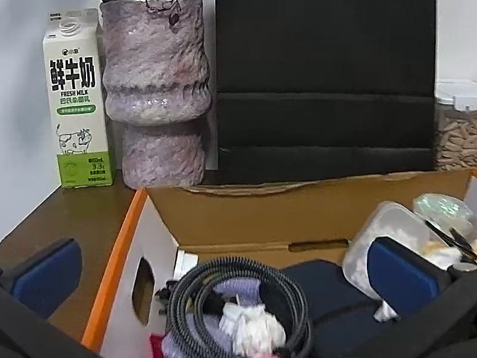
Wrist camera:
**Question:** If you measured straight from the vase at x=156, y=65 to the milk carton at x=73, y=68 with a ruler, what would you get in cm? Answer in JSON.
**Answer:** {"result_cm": 12.4}

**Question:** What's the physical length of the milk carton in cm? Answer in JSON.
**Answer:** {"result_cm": 23.4}

